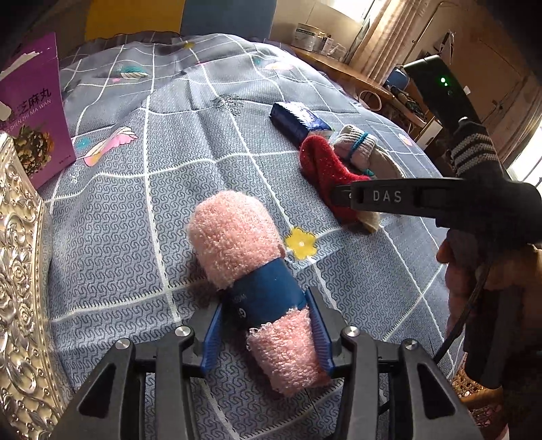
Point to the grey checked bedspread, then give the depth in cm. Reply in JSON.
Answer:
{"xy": [136, 210], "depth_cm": 13.4}

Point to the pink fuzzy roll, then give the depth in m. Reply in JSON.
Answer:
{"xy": [249, 268], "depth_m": 0.096}

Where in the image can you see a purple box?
(34, 108)

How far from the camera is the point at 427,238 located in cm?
22.2

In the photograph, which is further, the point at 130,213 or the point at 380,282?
the point at 380,282

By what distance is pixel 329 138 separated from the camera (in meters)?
0.249

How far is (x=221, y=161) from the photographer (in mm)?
183

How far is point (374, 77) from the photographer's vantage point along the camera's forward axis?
3.140 ft

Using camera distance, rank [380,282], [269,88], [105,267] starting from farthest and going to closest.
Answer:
1. [269,88]
2. [380,282]
3. [105,267]

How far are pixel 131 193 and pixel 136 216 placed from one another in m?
0.024

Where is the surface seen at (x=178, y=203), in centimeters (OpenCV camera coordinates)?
(-6.7, -2.6, 14.9)

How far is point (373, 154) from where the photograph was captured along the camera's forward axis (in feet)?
0.720

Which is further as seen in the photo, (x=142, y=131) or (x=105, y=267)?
(x=142, y=131)

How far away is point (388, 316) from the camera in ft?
0.478

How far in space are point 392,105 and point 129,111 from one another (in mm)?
1732

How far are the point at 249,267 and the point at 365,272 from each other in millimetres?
115

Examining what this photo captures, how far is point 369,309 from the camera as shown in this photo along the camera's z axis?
0.145 metres

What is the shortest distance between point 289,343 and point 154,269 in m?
0.092

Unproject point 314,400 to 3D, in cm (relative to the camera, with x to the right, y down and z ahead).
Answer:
(3.0, 10.4, 9.9)

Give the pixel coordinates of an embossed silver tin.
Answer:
[20, 288]

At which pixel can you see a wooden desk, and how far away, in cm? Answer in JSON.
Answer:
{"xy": [342, 71], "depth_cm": 60.8}

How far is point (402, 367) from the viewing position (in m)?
0.051
